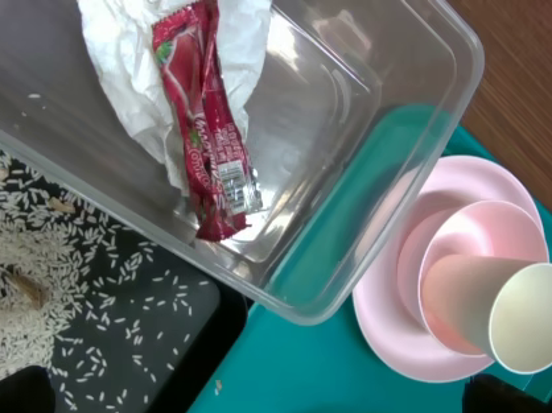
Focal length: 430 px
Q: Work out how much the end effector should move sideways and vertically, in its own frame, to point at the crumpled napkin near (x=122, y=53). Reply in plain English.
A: To center the crumpled napkin near (x=122, y=53) on the tool axis, the gripper moves 7.9 centimetres to the left and 6.0 centimetres up.
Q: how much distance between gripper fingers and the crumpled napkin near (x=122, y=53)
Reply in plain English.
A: approx 21.8 centimetres
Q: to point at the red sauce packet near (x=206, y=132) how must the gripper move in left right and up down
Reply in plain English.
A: Move 3.2 centimetres to the left and 1.7 centimetres up.
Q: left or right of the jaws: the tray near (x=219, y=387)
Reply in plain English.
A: For the tray near (x=219, y=387), it's left.
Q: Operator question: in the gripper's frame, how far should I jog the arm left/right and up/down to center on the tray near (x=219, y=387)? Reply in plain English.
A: To center the tray near (x=219, y=387) on the tool axis, the gripper moves 3.1 centimetres to the left and 17.0 centimetres down.
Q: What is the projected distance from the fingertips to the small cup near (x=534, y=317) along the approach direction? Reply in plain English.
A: 17.1 centimetres forward.
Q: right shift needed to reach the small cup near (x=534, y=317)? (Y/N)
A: Y
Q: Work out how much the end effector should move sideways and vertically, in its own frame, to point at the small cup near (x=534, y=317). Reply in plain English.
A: In the gripper's own frame, pointing the fingers straight at the small cup near (x=534, y=317) calls for a shift of 19.0 centimetres to the right and 10.7 centimetres down.
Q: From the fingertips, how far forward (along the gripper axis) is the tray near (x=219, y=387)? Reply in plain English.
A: The tray near (x=219, y=387) is 17.0 centimetres ahead.
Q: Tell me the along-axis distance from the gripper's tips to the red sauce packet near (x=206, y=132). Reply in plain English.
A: 18.4 centimetres.
